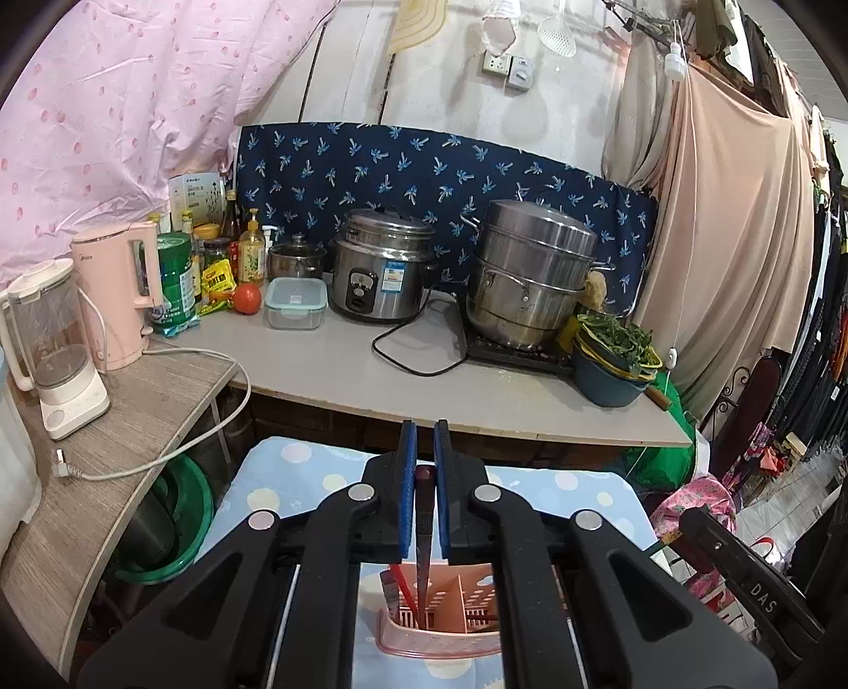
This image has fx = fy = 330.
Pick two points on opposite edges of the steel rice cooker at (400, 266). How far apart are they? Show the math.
Actual size ≈ 25.5 cm
Edges: (334, 262), (437, 269)
Size in the image = √((437 - 334)² + (269 - 262)²) = 103 px
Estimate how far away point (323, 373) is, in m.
0.592
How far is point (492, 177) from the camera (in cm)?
88.1
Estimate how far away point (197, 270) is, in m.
0.683
